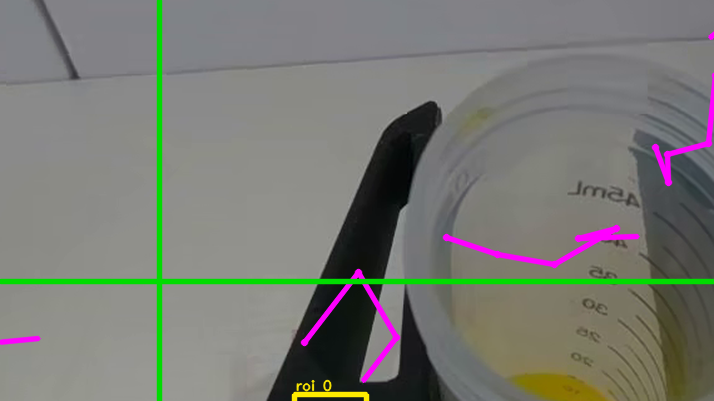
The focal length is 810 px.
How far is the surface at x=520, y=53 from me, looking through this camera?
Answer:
It's about 0.378 m away.
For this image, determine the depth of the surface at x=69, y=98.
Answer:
0.384 m from the camera.
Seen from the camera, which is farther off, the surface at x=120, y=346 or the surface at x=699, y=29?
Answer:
The surface at x=699, y=29 is further.
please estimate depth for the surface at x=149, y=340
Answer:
That's 0.314 m.
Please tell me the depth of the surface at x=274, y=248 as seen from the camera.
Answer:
Around 0.332 m.
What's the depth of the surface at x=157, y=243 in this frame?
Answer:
Roughly 0.338 m from the viewpoint.
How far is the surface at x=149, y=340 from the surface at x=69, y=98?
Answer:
Best guess: 0.131 m.
